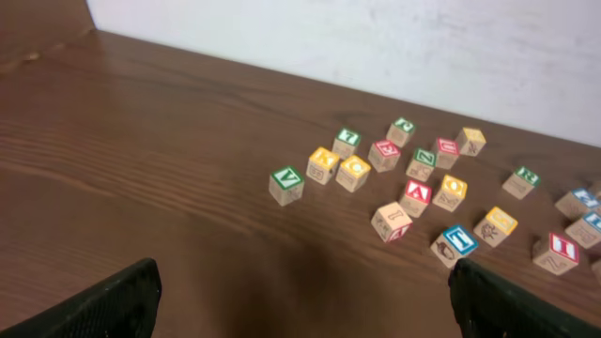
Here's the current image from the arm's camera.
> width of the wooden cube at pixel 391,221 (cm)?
3.9 cm
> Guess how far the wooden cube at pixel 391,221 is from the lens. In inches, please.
13.1 in
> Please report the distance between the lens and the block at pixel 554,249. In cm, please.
33.7 cm
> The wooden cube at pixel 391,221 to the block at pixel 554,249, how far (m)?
0.187 m
